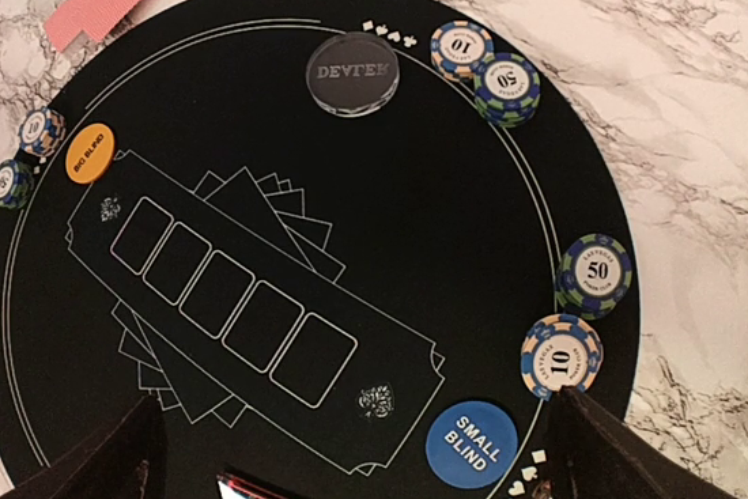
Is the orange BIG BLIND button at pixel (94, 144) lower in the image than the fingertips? No.
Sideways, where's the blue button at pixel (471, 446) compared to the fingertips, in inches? Something like 2.4 inches right.
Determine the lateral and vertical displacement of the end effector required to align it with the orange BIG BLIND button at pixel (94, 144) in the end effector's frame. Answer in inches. To center the orange BIG BLIND button at pixel (94, 144) on the tool axis, the gripper moves 7.7 inches left and 0.9 inches down.
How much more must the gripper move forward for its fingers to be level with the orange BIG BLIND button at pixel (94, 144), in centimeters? The orange BIG BLIND button at pixel (94, 144): 24.1 centimeters.
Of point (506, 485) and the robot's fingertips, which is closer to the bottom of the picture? Point (506, 485) is closer to the bottom edge than the robot's fingertips.
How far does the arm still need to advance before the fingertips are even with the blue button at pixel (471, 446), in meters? I'd say 0.072 meters.
